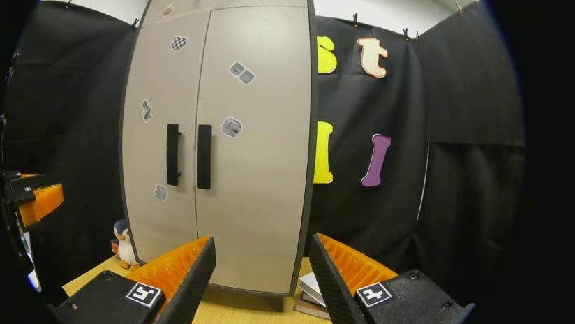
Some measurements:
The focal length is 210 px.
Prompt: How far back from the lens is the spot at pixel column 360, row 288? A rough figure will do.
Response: 3in

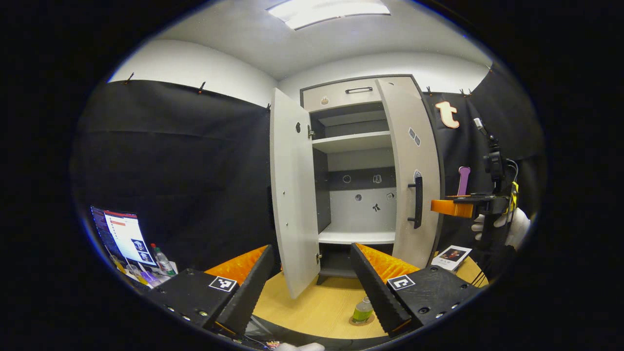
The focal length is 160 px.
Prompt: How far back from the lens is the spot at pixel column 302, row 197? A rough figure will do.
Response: 19in

